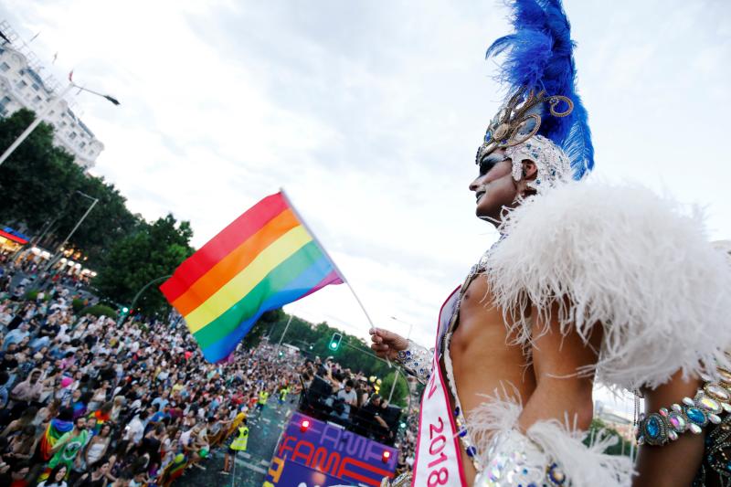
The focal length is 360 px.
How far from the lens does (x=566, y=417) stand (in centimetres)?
99

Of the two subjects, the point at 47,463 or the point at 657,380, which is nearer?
the point at 657,380

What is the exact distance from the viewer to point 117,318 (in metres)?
32.2

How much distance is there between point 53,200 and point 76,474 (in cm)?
4263

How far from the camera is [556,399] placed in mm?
1003

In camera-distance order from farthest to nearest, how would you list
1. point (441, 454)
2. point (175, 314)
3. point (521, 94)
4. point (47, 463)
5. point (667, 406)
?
1. point (175, 314)
2. point (47, 463)
3. point (521, 94)
4. point (441, 454)
5. point (667, 406)

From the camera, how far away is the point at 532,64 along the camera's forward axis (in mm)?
2244

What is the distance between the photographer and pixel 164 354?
22453mm

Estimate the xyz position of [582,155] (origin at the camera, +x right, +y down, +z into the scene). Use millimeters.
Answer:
(1527, -617, 2561)

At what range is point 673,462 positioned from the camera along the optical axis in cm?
114

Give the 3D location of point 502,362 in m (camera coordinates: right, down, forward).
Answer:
(0.53, 0.46, 1.40)

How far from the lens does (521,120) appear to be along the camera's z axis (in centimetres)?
224

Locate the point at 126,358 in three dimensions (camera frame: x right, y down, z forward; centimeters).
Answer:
(-1232, 594, 1877)

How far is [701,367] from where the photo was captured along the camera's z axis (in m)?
1.11

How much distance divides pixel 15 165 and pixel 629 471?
47.6 m

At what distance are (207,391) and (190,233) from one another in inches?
1421

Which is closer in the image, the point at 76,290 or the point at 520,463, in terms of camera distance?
the point at 520,463

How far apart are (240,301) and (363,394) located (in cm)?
645

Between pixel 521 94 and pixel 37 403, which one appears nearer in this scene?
pixel 521 94

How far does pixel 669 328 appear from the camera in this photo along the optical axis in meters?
0.88

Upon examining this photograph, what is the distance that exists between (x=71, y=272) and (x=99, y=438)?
7125 cm

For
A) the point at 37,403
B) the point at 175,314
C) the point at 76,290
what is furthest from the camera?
the point at 175,314

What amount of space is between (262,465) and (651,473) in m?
18.5
